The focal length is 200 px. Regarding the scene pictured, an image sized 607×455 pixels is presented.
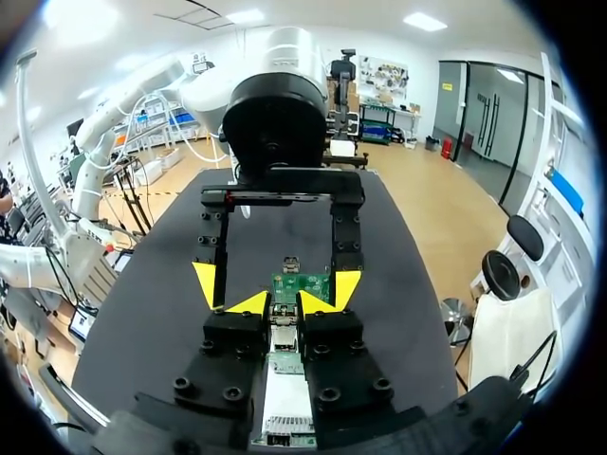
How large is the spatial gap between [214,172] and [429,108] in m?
4.65

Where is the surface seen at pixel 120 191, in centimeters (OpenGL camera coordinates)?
(-271.7, 46.6, -232.0)

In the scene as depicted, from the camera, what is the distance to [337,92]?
179.6 centimetres

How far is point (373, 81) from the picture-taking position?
114.40 inches

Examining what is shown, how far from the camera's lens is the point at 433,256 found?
4.232ft

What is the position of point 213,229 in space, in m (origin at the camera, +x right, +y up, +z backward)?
(-0.061, -0.007, -0.152)

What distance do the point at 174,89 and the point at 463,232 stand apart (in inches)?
93.10

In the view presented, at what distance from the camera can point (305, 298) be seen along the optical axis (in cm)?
10.5

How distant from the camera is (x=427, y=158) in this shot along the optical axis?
9.531 ft

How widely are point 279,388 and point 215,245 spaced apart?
21.2 centimetres

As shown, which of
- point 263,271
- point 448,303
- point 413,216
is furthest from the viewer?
point 413,216

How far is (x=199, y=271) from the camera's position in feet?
0.46

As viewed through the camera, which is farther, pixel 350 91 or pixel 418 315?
pixel 350 91

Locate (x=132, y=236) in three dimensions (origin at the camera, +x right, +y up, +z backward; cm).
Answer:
(-73.8, -7.2, -71.6)

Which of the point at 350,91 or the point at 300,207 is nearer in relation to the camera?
the point at 300,207

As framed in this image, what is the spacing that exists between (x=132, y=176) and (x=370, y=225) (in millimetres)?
3337

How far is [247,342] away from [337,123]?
2356 millimetres

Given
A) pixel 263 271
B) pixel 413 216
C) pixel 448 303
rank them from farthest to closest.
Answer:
pixel 413 216, pixel 448 303, pixel 263 271

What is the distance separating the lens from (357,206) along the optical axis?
0.494ft

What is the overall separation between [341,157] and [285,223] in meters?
1.98

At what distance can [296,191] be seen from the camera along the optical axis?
0.15 meters

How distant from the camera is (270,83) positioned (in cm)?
9.6

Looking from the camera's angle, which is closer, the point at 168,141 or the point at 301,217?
the point at 301,217
